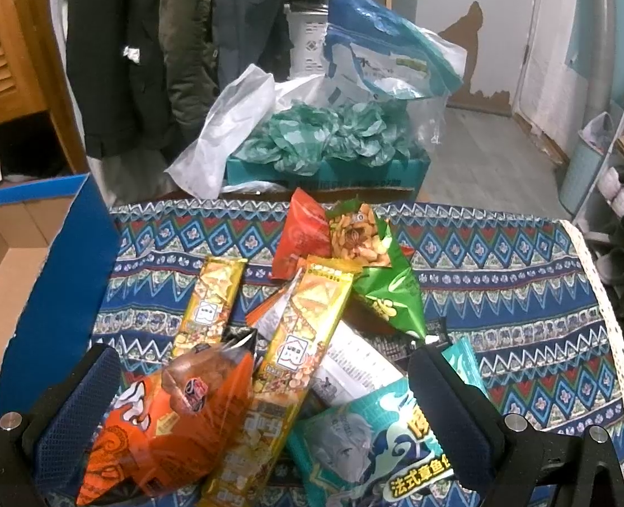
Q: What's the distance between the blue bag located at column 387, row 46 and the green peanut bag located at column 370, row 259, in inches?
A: Estimated: 13.5 inches.
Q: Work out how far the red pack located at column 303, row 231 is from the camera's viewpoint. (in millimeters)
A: The red pack located at column 303, row 231 sits about 328 millimeters away.
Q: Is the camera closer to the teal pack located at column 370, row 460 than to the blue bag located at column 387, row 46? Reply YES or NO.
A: YES
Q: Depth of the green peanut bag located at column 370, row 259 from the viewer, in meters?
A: It's roughly 0.268 meters from the lens.
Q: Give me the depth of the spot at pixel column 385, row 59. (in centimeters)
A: Maybe 44.8 centimeters.
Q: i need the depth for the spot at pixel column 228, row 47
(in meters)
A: Looks like 0.490 meters.
